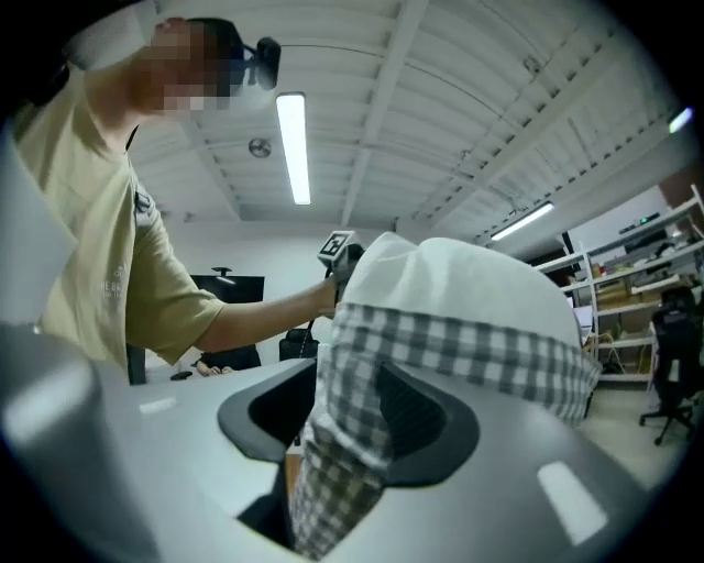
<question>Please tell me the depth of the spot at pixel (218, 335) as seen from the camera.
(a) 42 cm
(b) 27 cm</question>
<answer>b</answer>
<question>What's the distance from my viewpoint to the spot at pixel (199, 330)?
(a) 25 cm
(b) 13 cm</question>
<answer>a</answer>
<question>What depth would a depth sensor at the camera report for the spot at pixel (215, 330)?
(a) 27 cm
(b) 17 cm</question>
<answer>a</answer>
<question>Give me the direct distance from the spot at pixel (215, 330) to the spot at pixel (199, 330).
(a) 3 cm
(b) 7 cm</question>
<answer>a</answer>
